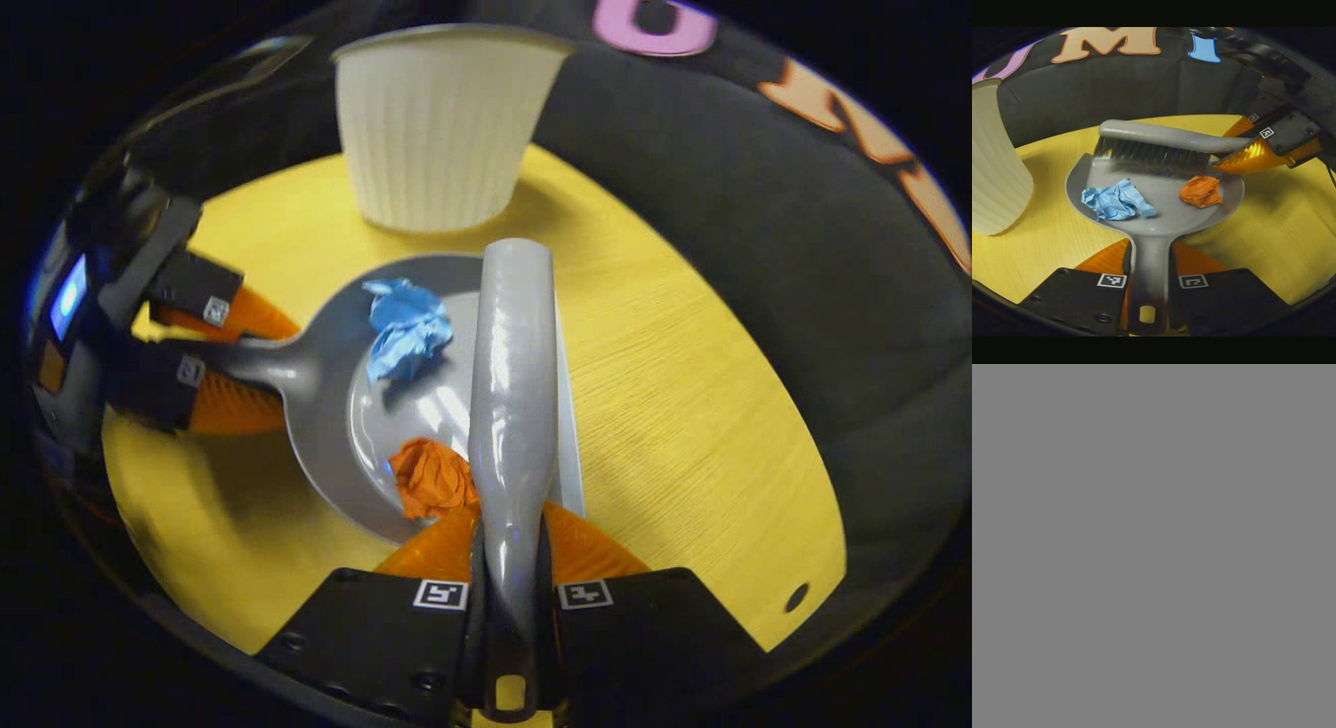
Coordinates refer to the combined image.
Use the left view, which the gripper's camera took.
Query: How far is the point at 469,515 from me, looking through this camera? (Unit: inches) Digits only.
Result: 4.9
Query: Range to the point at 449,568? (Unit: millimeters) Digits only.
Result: 86
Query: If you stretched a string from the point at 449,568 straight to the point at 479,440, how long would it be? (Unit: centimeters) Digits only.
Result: 5.3
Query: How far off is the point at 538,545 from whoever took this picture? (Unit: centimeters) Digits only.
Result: 10.0
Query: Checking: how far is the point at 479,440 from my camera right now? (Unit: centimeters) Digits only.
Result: 11.4
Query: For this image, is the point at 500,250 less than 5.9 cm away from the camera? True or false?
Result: false
